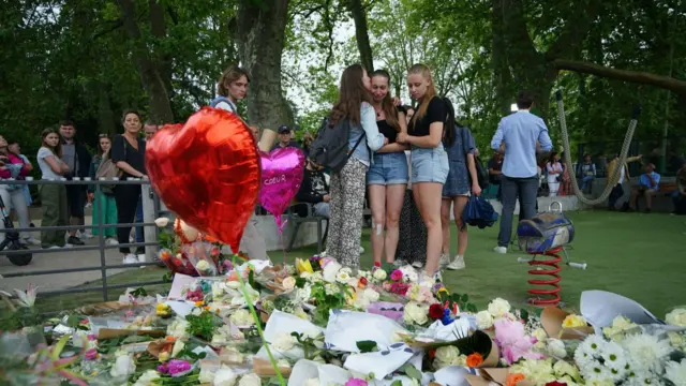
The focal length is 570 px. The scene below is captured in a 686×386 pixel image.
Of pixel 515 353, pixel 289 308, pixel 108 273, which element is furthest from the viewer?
pixel 108 273

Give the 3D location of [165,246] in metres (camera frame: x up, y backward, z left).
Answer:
(-0.43, -4.65, 1.45)

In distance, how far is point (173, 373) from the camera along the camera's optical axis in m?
2.35

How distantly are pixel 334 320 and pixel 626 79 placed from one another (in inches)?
395

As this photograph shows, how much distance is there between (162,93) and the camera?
14062mm

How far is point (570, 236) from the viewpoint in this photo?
4316 millimetres

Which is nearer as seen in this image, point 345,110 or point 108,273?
point 345,110

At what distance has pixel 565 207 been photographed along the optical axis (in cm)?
1595

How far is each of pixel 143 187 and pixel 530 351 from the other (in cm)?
512

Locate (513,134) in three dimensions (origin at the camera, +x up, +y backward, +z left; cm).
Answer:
(62, -602, -181)

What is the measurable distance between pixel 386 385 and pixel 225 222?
2.76ft

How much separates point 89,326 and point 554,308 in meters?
2.38

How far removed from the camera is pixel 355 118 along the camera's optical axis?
464 centimetres

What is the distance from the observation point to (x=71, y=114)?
939 inches

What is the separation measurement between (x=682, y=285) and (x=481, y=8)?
11580mm

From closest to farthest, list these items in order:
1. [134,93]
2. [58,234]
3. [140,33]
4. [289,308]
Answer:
[289,308]
[58,234]
[140,33]
[134,93]

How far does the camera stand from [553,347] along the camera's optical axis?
2.15 meters

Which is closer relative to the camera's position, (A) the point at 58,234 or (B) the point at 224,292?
(B) the point at 224,292

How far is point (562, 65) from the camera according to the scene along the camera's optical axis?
1180cm

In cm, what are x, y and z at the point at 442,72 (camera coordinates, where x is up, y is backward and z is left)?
(734, -3466, -604)

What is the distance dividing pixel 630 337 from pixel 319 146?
3160 millimetres

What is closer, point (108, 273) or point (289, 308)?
point (289, 308)

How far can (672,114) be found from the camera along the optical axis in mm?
14867
